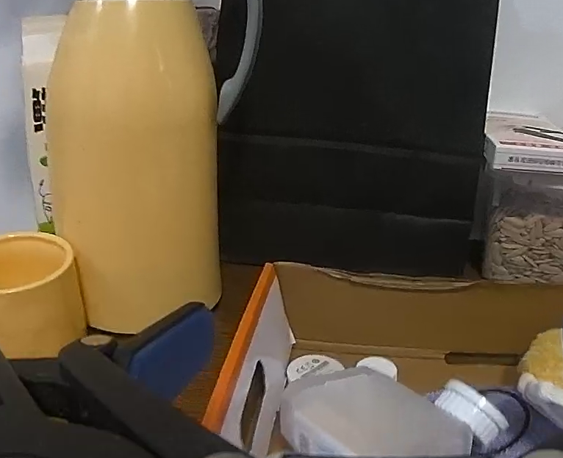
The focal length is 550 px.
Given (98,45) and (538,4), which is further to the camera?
(538,4)

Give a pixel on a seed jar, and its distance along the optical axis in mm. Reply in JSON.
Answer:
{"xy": [540, 224], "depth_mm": 480}

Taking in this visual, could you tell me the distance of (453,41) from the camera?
44.6 cm

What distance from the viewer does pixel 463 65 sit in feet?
1.477

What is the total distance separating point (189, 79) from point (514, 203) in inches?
12.34

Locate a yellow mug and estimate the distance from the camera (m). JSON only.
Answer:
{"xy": [15, 298], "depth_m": 0.331}

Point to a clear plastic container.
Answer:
[371,419]

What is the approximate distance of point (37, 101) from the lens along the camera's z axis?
45.7cm

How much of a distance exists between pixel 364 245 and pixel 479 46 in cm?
21.8

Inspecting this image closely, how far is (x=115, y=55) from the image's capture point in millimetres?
357

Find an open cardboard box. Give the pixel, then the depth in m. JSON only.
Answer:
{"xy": [467, 312], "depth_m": 0.385}

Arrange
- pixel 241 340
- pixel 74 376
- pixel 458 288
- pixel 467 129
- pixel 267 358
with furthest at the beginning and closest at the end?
pixel 467 129 → pixel 458 288 → pixel 267 358 → pixel 241 340 → pixel 74 376

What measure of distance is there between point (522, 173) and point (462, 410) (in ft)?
0.891

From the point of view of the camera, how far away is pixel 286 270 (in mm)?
392

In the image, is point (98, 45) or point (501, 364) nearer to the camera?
point (98, 45)

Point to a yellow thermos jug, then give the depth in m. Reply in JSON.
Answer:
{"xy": [136, 158], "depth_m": 0.378}

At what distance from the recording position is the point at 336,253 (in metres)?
0.537

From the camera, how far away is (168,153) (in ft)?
1.271

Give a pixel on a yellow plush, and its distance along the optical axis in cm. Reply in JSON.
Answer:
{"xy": [547, 360], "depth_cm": 31.8}

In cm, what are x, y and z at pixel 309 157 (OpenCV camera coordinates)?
(2.5, -6.7, 51.2)

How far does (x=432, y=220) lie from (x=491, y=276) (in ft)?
0.286

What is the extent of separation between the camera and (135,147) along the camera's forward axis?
1.231 ft

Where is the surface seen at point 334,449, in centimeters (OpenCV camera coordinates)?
(2.1, 10.3, 24.0)
